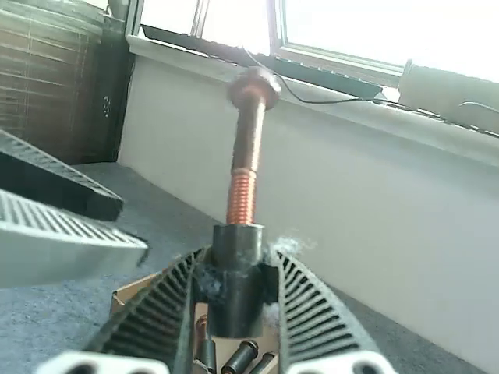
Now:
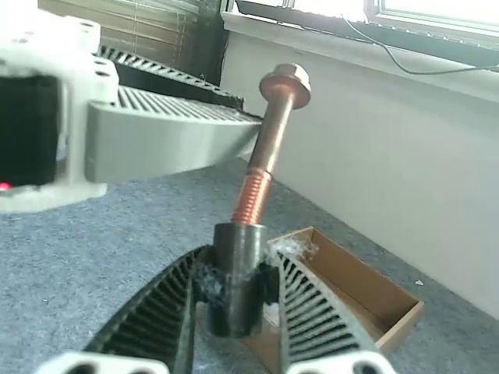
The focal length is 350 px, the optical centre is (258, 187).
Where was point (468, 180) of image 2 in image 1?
[359, 197]
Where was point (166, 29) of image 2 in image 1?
[66, 49]
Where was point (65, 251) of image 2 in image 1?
out of view
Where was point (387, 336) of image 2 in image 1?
hidden
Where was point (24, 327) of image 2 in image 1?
out of view
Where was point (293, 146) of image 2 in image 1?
[204, 169]
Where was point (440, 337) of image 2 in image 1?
hidden
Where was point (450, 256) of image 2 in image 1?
[348, 268]
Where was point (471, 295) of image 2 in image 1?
[368, 302]
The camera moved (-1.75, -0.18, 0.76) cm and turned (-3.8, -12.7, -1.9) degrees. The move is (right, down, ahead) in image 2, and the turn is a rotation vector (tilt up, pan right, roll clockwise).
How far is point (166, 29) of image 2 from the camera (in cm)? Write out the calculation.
Match in image 1: (66, 49)
Lens distortion: small
Without the rotation = (66, 49) rotated by (3.8, 12.7, 1.9) degrees = (158, 30)
Disparity in x = 158 - 166 = -8 px, too small to triangulate
Depth by eye: about 66.4 cm
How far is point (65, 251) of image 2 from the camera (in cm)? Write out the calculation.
Match in image 1: out of view, so can't triangulate
Depth by eye: about 38.1 cm
